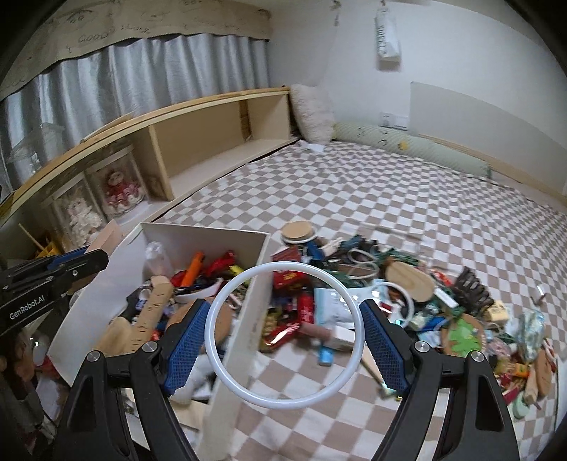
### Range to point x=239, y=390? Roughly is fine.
about 0.08 metres

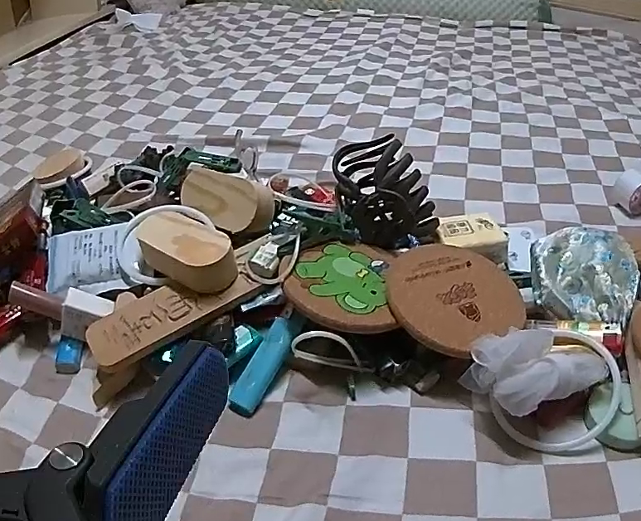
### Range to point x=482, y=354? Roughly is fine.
about 0.27 metres

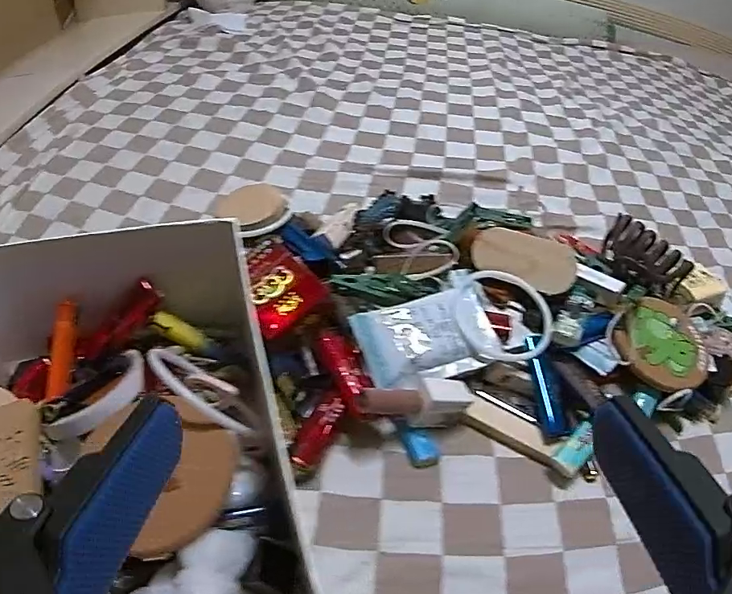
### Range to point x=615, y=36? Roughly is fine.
about 1.03 metres

